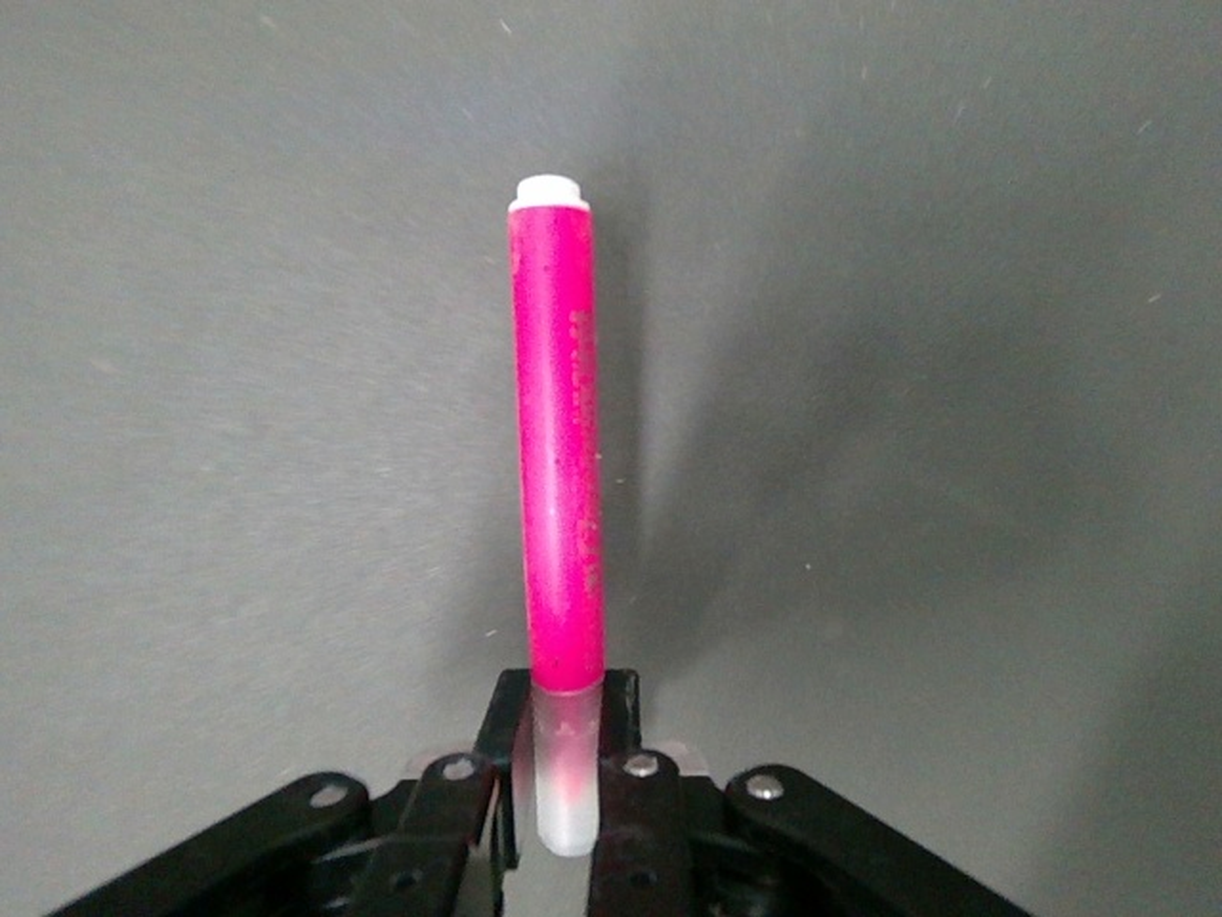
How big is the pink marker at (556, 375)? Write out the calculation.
Real size ≈ 9.4 cm
Edges: (547, 176), (572, 691)
Size in the image = sqrt((572 - 547)^2 + (691 - 176)^2) = 516 px
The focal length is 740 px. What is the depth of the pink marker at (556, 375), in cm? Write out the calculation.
Distance from the camera = focal length * real size / size in the image = 740 * 9.4 / 516 = 13.5 cm
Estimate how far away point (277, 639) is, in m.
0.18
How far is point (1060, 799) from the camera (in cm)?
19.1
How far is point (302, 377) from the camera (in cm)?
16.8
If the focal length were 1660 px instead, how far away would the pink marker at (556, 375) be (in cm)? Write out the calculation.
Distance from the camera = focal length * real size / size in the image = 1660 * 9.4 / 516 = 30.2 cm
